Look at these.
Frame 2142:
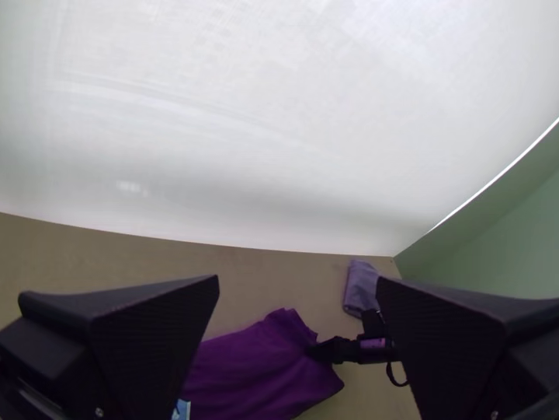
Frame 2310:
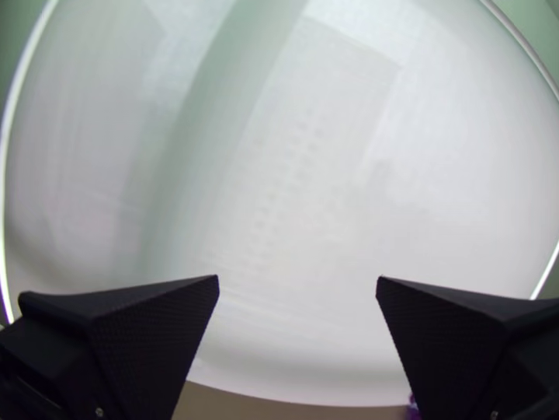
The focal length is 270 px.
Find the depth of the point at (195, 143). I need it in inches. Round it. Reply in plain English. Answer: Looks like 18 inches.
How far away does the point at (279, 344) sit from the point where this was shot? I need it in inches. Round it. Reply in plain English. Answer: Somewhere near 23 inches.
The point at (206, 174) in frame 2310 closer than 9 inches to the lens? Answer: no
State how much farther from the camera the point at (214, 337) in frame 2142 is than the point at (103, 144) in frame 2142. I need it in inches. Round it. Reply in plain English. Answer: By about 4 inches.
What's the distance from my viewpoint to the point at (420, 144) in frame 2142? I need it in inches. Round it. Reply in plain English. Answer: That's 20 inches.
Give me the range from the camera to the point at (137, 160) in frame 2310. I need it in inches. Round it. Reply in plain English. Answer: The camera is 17 inches from the point at (137, 160) in frame 2310.
